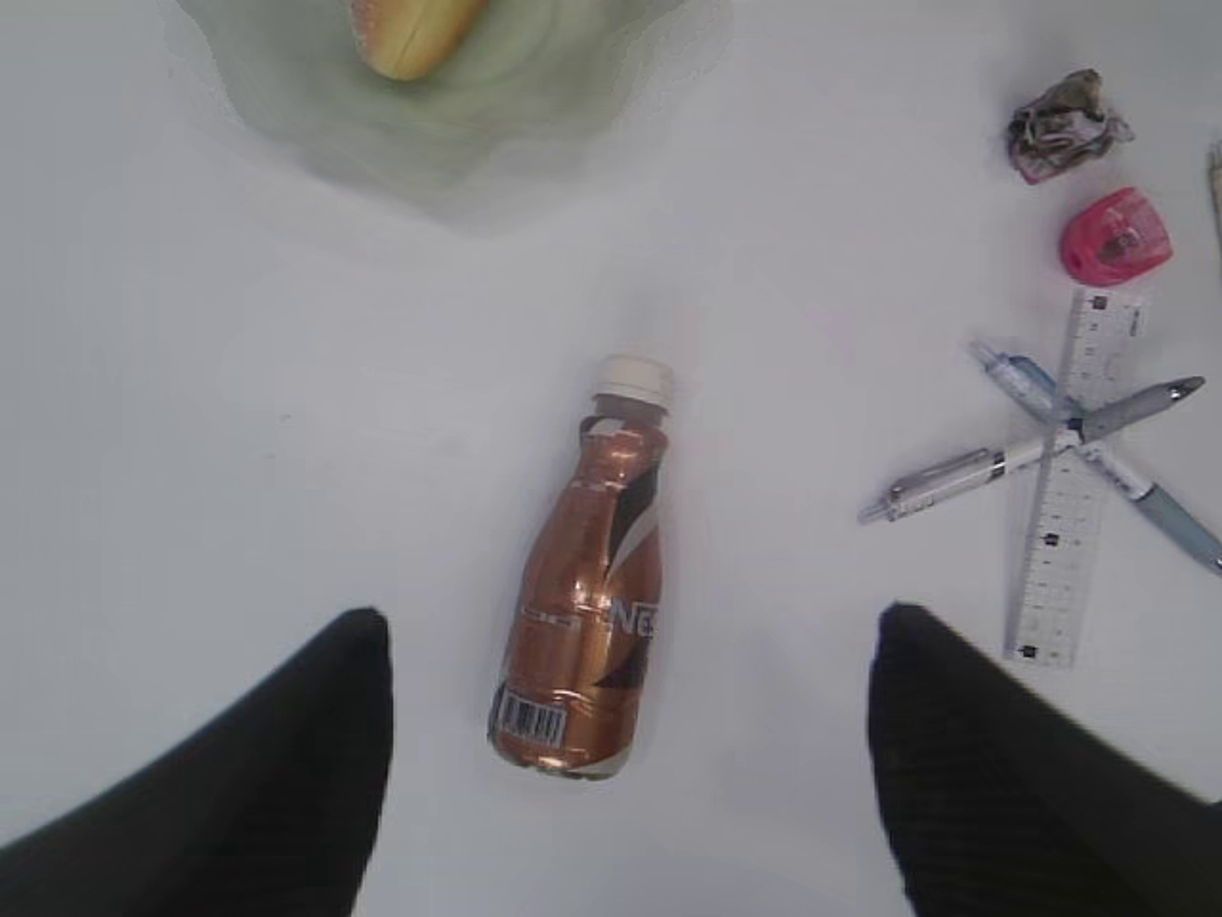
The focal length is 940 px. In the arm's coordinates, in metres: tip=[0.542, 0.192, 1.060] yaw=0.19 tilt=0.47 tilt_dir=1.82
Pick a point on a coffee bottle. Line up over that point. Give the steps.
Coffee bottle: at (583, 619)
Going straight down, the gripper lands at: (638, 570)
Offset right in the picture ≈ -0.021 m
Offset up in the picture ≈ -0.018 m
Picture right, in the arm's axes = (cos(yaw), sin(yaw)) = (cos(0.19), sin(0.19)) = (0.982, 0.189)
Picture up, in the arm's axes = (-sin(yaw), cos(yaw)) = (-0.189, 0.982)
Move = offset right × picture right + offset up × picture up = -0.021 × (0.982, 0.189) + (-0.018) × (-0.189, 0.982) = (-0.017, -0.022) m
Goal = tip + move = (0.542, 0.192) + (-0.017, -0.022) = (0.525, 0.170) m
Length of the move = √((-0.017)² + (-0.022)²) = 0.028 m
Lined up before the move (within 0.02 m)? 0.028 ≥ 0.02, so no
